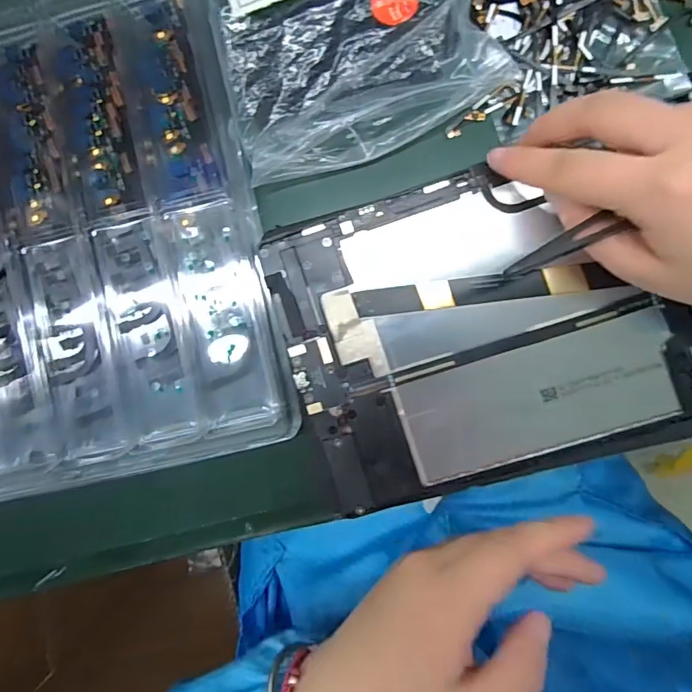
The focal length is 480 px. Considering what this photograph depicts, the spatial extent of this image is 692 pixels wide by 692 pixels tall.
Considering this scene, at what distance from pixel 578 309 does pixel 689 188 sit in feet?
0.27

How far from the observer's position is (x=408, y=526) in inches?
15.34

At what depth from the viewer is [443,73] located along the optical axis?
0.769 ft

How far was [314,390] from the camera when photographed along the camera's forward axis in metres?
0.25

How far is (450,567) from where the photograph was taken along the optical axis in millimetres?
209

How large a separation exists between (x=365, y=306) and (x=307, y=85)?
127mm

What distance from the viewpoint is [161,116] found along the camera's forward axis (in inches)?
9.96

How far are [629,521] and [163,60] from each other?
44.3cm

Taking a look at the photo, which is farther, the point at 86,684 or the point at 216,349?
the point at 86,684

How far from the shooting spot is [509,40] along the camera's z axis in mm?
245

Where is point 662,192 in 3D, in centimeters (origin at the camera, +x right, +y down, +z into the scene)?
(10.9, -5.4, 16.5)

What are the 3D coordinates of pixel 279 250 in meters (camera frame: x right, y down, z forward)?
(-0.035, -0.050, 0.239)

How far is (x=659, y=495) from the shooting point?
98.7cm

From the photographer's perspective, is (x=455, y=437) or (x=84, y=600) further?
(x=84, y=600)

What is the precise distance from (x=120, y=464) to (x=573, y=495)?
32.0 cm

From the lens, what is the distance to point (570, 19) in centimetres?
24.2

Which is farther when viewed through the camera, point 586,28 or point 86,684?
point 86,684

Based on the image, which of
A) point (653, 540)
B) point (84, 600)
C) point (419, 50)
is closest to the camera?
point (419, 50)

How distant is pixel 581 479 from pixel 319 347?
0.26 meters

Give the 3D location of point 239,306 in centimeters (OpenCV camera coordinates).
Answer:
(-5.9, -2.3, 25.7)

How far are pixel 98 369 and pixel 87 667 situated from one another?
812 mm

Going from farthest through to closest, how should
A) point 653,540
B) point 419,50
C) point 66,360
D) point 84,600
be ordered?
point 84,600 → point 653,540 → point 66,360 → point 419,50

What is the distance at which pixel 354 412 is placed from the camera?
0.808 feet
